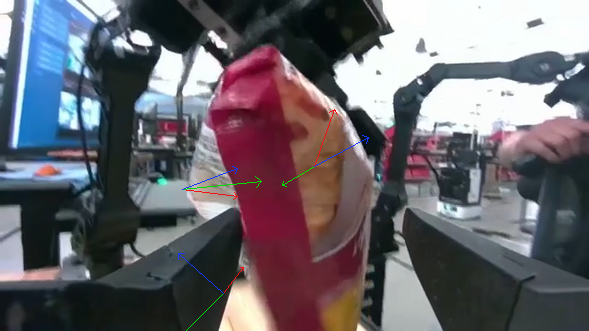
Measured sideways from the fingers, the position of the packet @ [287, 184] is 13 millimetres to the left.
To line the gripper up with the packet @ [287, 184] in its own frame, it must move 21 millimetres up.
